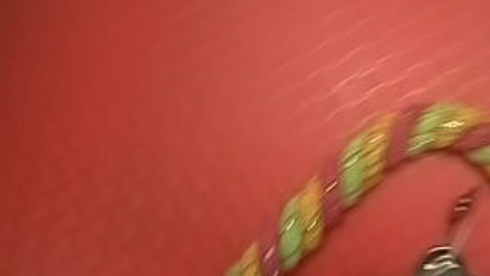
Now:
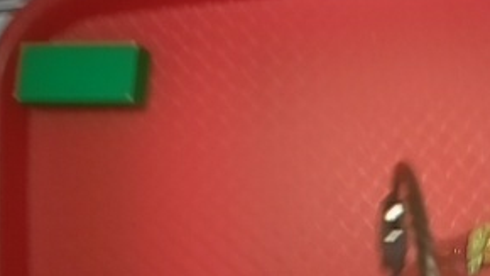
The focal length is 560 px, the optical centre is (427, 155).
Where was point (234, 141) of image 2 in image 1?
out of view
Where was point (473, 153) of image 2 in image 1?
[462, 5]
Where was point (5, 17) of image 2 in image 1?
out of view
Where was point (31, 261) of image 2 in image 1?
out of view
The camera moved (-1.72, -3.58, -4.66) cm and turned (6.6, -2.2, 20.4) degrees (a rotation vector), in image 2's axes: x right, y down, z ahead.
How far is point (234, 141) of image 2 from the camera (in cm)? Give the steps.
Same point in image 1: out of view, so can't triangulate
Estimated depth: about 27.5 cm
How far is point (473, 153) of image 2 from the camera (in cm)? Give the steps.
Same point in image 1: (462, 5)
Lens distortion: small
With the camera's turn undone = (462, 5) rotated by (-6.6, 2.2, -20.4) degrees = (440, 64)
Shift in y = 64 - 153 = -89 px
Pixels from centre = 64 - 155 = -91 px
Depth = (focal length * move down - pixels from centre * move ahead) / shift = (560 * (-3.58) - (-91) * (-4.66)) / (-89) = (-2004.8 - 424.06) / (-89) = -2428.86 / (-89) = 27.3 cm
